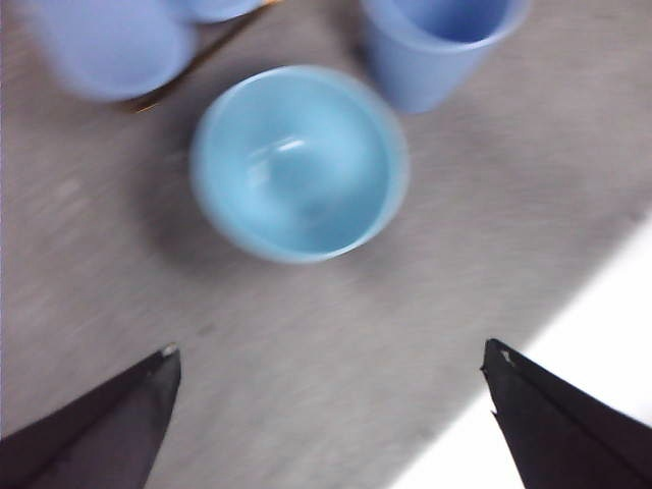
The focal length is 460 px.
Operator: How much should the claw move across and up or down to aim at the bowl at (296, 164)? Give it in cm.
Robot: Left 2.6 centimetres, up 1.2 centimetres.
Operator: Camera distance of the bowl? Give it in cm.
Robot: 31.8 centimetres.
